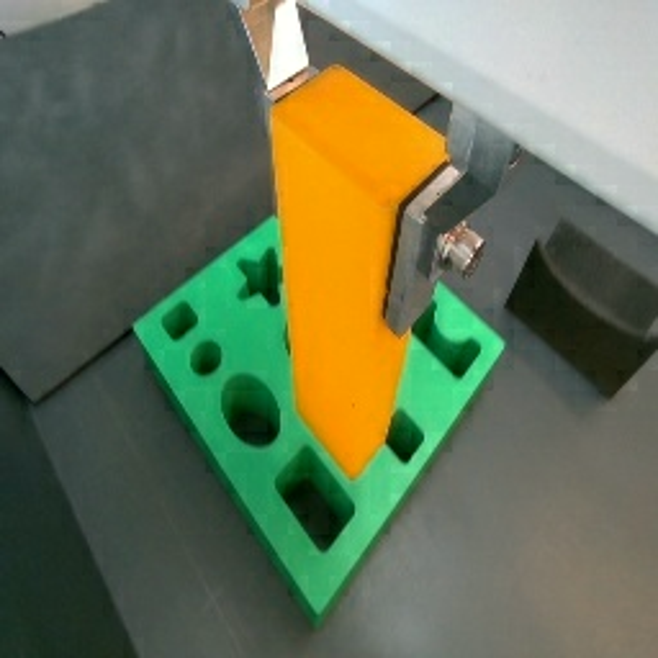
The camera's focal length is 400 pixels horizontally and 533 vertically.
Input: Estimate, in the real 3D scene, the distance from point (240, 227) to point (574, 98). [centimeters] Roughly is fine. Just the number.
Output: 42
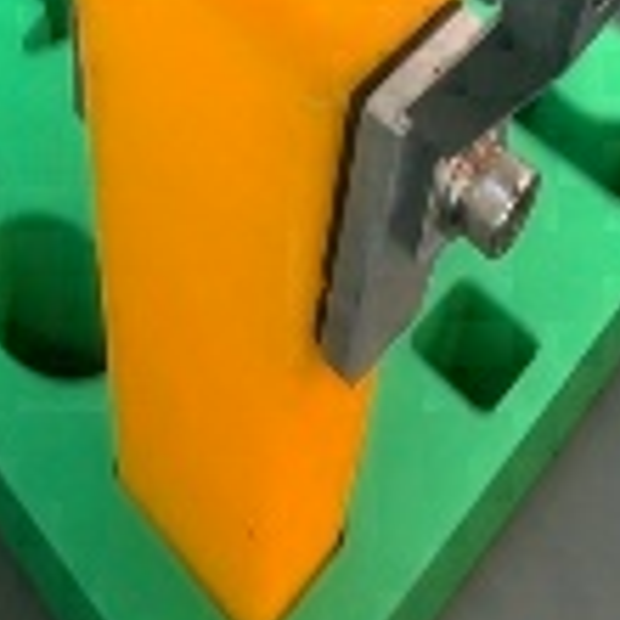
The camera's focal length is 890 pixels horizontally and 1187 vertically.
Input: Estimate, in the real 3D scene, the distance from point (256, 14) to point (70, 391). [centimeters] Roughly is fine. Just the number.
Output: 13
